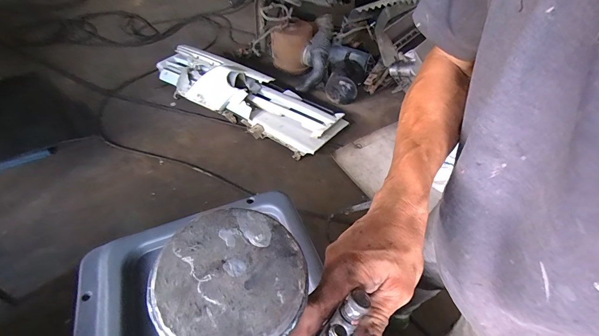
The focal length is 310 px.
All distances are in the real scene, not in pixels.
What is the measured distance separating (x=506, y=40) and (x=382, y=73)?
160.9cm

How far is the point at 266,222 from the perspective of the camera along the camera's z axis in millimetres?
177

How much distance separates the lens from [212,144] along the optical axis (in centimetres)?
165.3

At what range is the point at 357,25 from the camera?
1746mm

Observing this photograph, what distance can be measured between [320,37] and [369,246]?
6.030 feet

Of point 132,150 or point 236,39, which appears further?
point 236,39

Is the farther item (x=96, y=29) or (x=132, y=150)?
(x=96, y=29)

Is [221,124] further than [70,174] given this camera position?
Yes

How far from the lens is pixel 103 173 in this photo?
1440mm

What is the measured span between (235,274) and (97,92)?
7.080 ft

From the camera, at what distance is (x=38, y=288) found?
3.536 ft

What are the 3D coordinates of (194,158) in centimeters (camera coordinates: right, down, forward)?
(-54.4, -4.9, 161.0)

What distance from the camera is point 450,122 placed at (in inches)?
12.81

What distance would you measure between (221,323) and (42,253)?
4.642 feet

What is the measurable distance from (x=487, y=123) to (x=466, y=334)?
15.00 inches

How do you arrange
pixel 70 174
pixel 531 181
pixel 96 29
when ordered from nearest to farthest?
pixel 531 181, pixel 70 174, pixel 96 29

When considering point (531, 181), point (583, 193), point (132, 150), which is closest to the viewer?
point (583, 193)

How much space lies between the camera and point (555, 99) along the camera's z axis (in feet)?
0.680

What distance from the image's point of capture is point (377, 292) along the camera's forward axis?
0.785ft

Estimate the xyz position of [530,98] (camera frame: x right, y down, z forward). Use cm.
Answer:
(16.4, -4.9, 22.1)

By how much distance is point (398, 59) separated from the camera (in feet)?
5.221

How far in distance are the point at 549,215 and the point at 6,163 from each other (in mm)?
1924

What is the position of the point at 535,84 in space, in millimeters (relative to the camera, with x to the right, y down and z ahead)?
(162, -58, 214)
